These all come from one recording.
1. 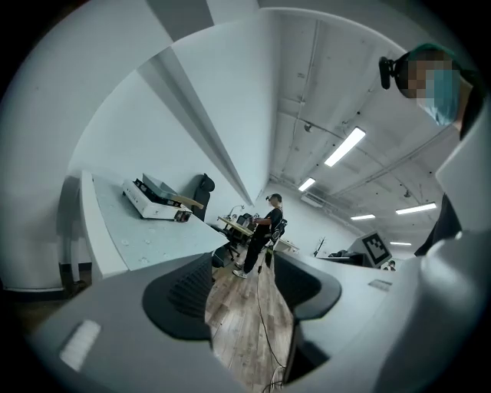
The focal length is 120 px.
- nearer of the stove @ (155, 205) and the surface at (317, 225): The stove @ (155, 205).
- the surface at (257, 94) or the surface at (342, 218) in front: The surface at (257, 94).
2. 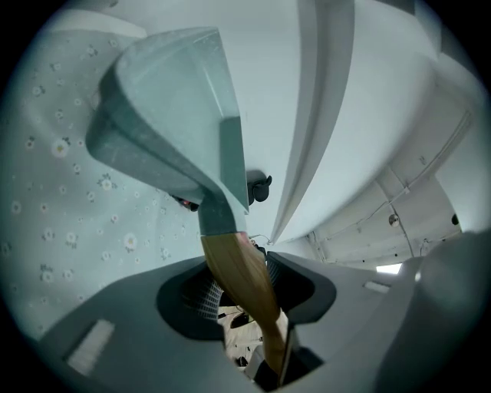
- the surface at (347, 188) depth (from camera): 1.27 metres.
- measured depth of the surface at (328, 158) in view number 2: 0.67 metres.
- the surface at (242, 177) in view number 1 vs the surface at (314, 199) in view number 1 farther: The surface at (314, 199) in view number 1.
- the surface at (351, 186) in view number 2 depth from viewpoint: 1.28 metres.
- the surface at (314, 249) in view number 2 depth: 4.00 metres.
